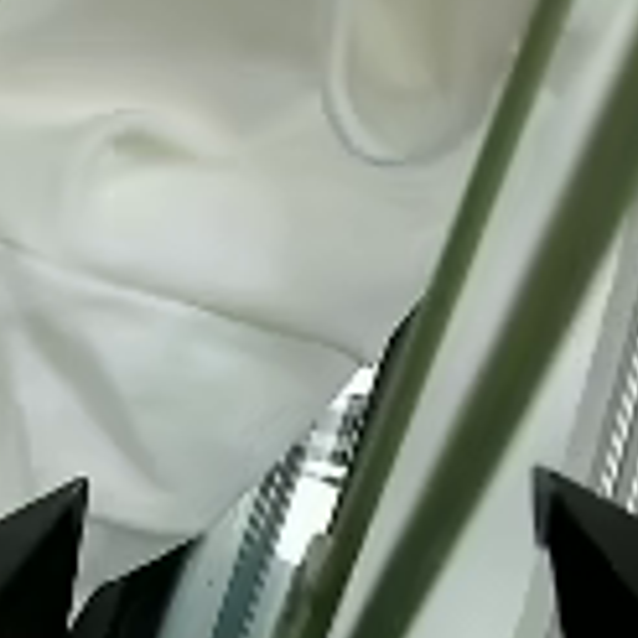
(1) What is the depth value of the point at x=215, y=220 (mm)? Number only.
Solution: 294
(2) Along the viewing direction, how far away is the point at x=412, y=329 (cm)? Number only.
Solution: 34.5
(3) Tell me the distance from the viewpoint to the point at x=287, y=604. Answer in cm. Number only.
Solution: 32.7
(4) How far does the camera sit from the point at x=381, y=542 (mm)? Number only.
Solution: 340
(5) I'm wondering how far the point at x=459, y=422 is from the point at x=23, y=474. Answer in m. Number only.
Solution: 0.126
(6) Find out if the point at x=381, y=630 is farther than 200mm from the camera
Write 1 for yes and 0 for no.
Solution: 1
